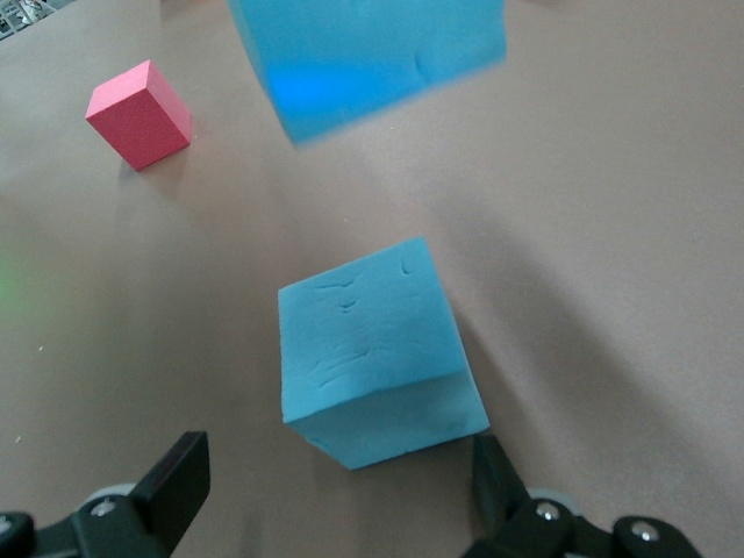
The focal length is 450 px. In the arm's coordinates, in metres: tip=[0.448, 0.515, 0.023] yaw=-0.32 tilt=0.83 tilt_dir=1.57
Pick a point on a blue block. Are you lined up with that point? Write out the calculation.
Blue block: pixel (378, 386)
Going straight down, the gripper lands at: (345, 444)
Offset right in the image ≈ 0.020 m
Offset up in the image ≈ 0.010 m
Image right, in the arm's axes = (cos(yaw), sin(yaw)) = (cos(-0.32), sin(-0.32)) = (0.949, -0.315)
Image up, in the arm's axes = (-sin(yaw), cos(yaw)) = (0.315, 0.949)
Move = offset right × image right + offset up × image up = 0.020 × (0.949, -0.315) + 0.010 × (0.315, 0.949) = (0.022, 0.003) m
New position = tip + move = (0.448, 0.515) + (0.022, 0.003) = (0.470, 0.518) m
Length of the move = √(0.022² + 0.003²) = 0.022 m
Lined up (within 0.02 m)? 0.022 ≥ 0.02, so no
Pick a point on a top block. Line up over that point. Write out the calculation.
Top block: pixel (137, 113)
Going straight down, the gripper lands at: (345, 444)
Offset right in the image ≈ -0.197 m
Offset up in the image ≈ 0.302 m
Image right, in the arm's axes = (cos(yaw), sin(yaw)) = (cos(-0.32), sin(-0.32)) = (0.949, -0.315)
Image up, in the arm's axes = (-sin(yaw), cos(yaw)) = (0.315, 0.949)
Move = offset right × image right + offset up × image up = -0.197 × (0.949, -0.315) + 0.302 × (0.315, 0.949) = (-0.092, 0.349) m
New position = tip + move = (0.448, 0.515) + (-0.092, 0.349) = (0.356, 0.864) m
Length of the move = √((-0.092)² + 0.349²) = 0.361 m
Already lined up (within 0.02 m)? 0.361 ≥ 0.02, so no
